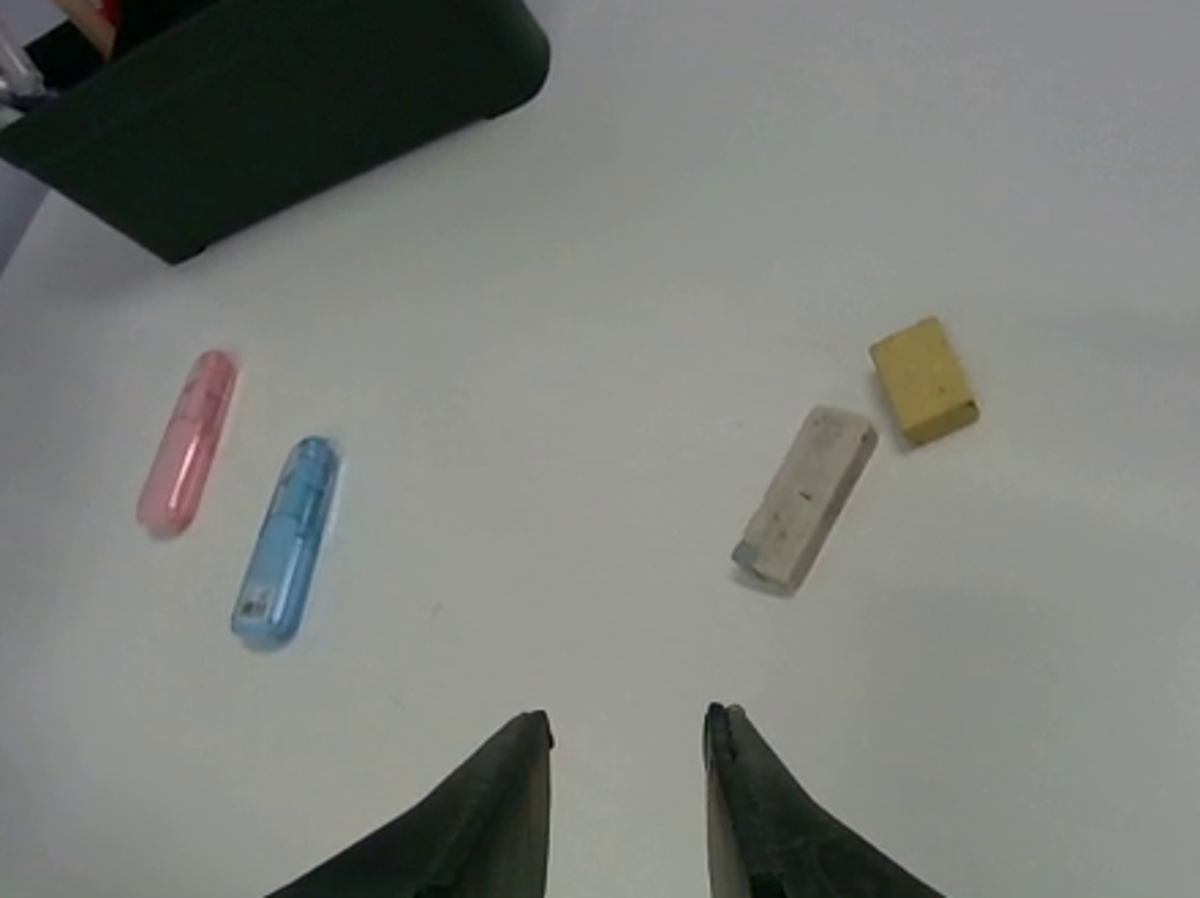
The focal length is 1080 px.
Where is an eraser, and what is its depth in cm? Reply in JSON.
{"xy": [812, 483], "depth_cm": 31.8}
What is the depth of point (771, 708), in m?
0.311
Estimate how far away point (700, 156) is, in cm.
39.9
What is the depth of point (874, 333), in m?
0.338
